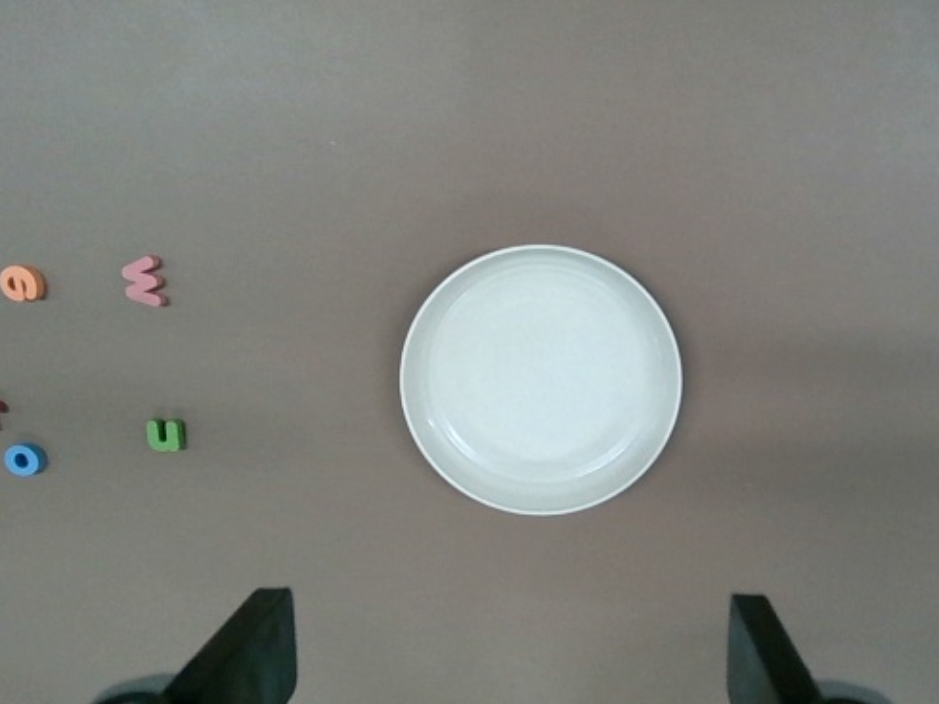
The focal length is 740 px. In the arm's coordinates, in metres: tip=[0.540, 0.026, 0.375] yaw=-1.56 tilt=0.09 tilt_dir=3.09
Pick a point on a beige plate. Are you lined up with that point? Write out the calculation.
Beige plate: at (542, 377)
Where the gripper would land: (549, 318)
Gap right in the image ≈ -0.005 m
Gap up in the image ≈ -0.044 m
Image right, in the arm's axes = (cos(yaw), sin(yaw)) = (cos(-1.56), sin(-1.56)) = (0.011, -1.000)
Image up, in the arm's axes = (-sin(yaw), cos(yaw)) = (1.000, 0.011)
Move = gap right × image right + gap up × image up = -0.005 × (0.011, -1.000) + (-0.044) × (1.000, 0.011) = (-0.044, 0.005) m
Target = tip + move = (0.540, 0.026) + (-0.044, 0.005) = (0.496, 0.031) m
Length of the move = √((-0.044)² + 0.005²) = 0.044 m
Lined up (within 0.02 m)? 0.044 ≥ 0.02, so no
